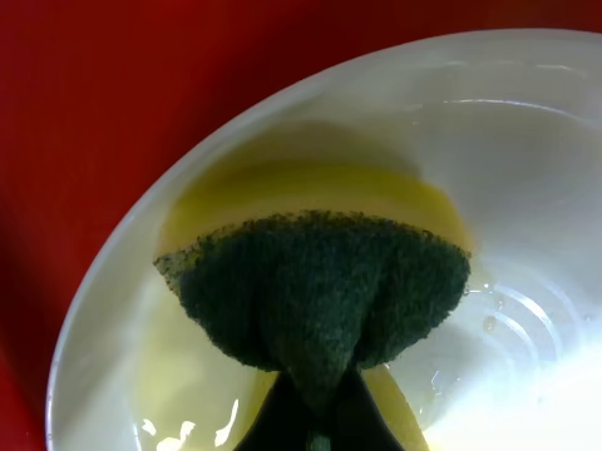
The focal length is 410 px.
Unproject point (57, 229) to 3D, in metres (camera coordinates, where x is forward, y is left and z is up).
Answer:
(0.094, 0.054, -0.001)

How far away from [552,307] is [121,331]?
0.358 ft

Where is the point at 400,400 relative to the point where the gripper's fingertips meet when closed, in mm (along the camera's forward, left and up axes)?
(15, -23, -14)

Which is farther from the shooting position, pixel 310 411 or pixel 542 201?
pixel 542 201

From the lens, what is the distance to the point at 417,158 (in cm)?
8.8

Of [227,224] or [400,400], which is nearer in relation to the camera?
[227,224]

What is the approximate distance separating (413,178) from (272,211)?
0.033 m

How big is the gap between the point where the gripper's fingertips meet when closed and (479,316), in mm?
44

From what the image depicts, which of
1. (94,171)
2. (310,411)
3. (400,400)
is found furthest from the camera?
(400,400)

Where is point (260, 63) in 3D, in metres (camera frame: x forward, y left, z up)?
(0.083, 0.008, 0.033)

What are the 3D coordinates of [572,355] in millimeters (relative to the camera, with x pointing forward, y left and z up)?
(108, -75, -36)

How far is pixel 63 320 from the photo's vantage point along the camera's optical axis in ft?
0.331

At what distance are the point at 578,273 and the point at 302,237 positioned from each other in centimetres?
7.5

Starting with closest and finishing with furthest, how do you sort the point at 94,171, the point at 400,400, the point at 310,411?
the point at 310,411, the point at 94,171, the point at 400,400

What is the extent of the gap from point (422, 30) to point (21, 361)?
0.121 metres

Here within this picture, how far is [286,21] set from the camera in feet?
0.265

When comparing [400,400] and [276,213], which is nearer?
[276,213]

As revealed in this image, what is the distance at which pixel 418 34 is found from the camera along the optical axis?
8.2 centimetres

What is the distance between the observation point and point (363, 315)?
0.250ft

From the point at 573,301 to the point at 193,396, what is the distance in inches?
4.03

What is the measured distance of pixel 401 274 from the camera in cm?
7.7

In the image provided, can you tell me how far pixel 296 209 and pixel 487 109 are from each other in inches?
1.83

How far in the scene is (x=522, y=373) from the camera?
4.31 inches

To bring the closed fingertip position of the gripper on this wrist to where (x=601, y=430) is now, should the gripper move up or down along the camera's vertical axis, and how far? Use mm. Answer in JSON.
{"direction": "down", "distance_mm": 29}

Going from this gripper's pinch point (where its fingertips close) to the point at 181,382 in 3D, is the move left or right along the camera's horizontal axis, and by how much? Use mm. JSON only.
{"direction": "left", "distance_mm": 35}

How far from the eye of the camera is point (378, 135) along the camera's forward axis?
0.086 m

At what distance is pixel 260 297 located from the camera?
0.077 meters
